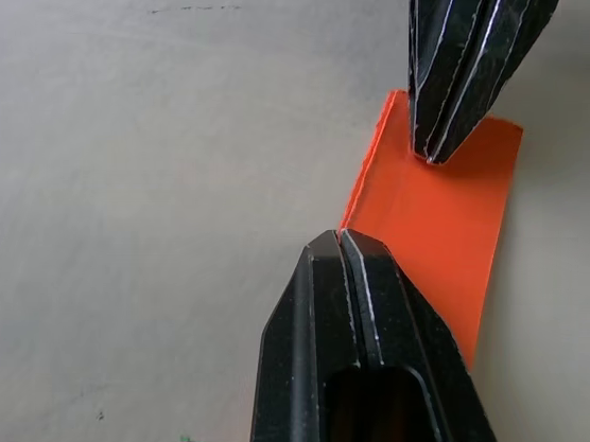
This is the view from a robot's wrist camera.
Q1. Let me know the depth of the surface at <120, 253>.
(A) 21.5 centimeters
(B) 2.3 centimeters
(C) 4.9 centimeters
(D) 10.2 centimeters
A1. D

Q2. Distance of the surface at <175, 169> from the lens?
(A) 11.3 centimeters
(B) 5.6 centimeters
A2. A

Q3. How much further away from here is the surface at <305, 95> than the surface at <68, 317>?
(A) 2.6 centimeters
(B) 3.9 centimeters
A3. A

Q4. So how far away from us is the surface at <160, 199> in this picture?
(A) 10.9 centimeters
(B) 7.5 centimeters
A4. A

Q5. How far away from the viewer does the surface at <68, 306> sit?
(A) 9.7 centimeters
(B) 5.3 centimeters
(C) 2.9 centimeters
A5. A

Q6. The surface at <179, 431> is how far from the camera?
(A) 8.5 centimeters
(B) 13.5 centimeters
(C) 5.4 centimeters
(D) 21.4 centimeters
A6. A

